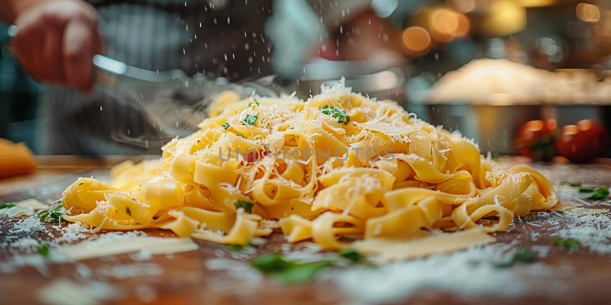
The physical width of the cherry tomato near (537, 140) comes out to 3.3 cm.
